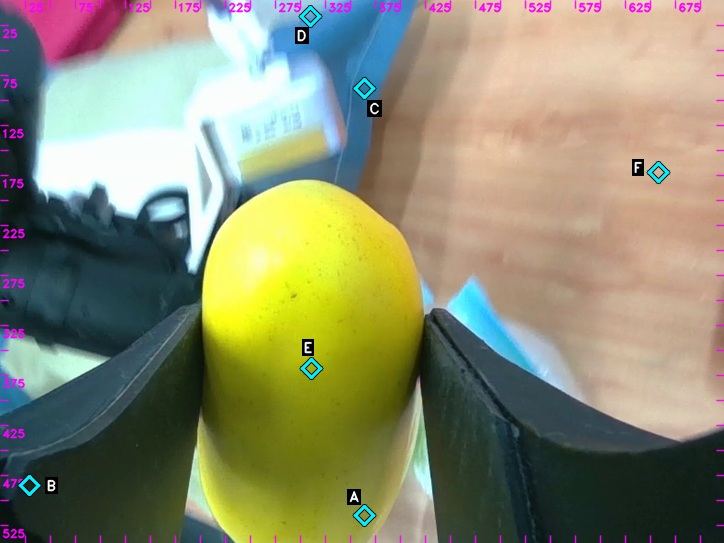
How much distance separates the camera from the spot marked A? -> 137mm
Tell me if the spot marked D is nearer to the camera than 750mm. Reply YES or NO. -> YES
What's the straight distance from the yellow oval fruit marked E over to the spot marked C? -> 362mm
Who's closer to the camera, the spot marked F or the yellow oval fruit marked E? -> the yellow oval fruit marked E
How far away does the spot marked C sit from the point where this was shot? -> 444mm
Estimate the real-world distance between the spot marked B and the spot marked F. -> 457mm
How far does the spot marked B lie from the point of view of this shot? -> 57mm
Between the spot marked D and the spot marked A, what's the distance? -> 404mm
